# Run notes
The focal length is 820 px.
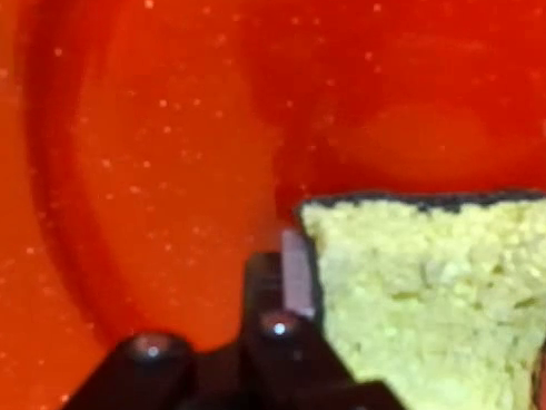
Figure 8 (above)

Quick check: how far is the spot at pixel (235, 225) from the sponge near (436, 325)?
Close to 4.7 cm.
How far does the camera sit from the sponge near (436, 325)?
Around 15.1 cm.
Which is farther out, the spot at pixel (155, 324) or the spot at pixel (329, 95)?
the spot at pixel (155, 324)
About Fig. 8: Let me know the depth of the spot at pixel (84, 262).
Estimated at 17.7 cm.
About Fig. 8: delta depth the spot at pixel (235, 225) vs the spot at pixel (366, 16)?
Roughly 2.7 cm farther from the camera.
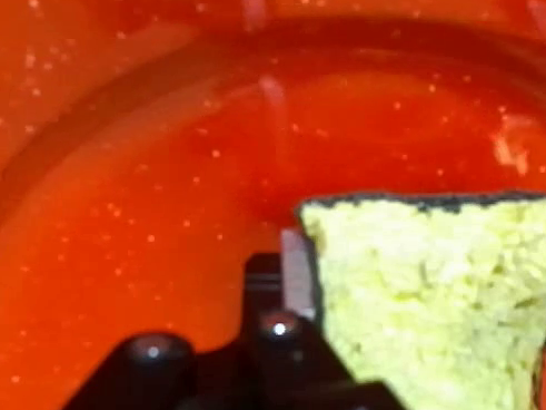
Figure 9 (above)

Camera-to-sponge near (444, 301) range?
15.2 cm or so.
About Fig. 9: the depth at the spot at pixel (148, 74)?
Roughly 15.6 cm from the viewpoint.
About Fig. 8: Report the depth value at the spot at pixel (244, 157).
It's 16.4 cm away.
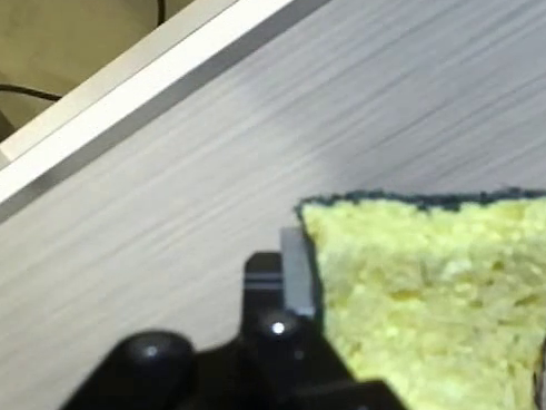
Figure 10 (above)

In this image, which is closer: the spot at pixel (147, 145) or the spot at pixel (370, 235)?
The spot at pixel (370, 235), I think.
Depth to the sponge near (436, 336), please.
About 15.4 cm from the camera.
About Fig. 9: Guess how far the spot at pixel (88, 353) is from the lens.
19.3 cm.
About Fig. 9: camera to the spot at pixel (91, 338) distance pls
The depth is 19.1 cm.
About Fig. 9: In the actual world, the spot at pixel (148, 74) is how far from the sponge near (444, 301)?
It's about 7.0 cm.
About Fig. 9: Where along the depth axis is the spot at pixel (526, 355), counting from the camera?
The depth is 15.4 cm.
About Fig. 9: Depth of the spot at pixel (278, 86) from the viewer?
Maybe 16.2 cm.
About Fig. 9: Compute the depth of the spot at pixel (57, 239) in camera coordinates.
That's 17.8 cm.
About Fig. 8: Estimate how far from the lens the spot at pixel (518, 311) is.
Close to 14.9 cm.
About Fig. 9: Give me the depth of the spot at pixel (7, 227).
Estimated at 17.4 cm.
